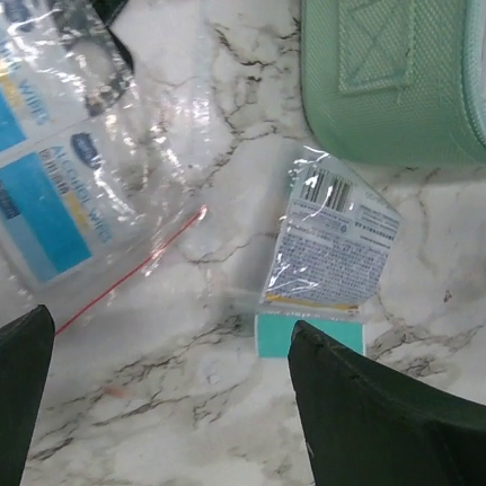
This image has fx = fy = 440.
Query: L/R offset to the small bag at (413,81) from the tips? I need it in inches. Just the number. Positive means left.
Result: -3.4
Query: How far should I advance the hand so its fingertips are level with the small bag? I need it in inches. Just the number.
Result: 2.6
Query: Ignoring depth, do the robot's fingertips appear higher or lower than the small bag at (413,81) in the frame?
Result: lower
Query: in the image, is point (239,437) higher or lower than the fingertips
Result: lower
